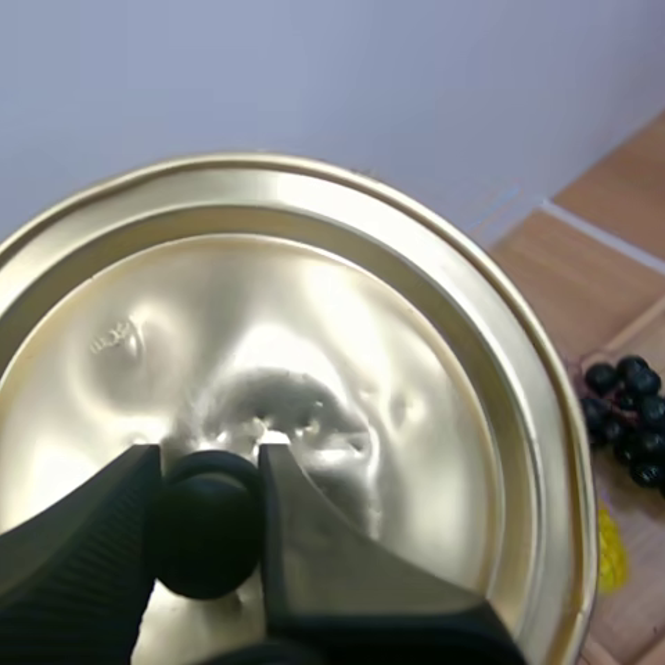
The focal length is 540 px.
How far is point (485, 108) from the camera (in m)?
0.392
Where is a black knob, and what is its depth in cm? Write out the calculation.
Pixel: (204, 536)
Edge pixels: (204, 452), (204, 599)
Size in pixels = 599 - 452 = 147 px
Physical size ≈ 3.0 cm
Distance from the camera = focal length × physical size / size in pixels = 540 × 3.0 / 147 = 11.0 cm
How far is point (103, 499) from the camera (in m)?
0.092
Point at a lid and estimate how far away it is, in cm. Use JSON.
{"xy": [234, 304], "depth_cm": 14.1}
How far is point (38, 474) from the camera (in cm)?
14.2
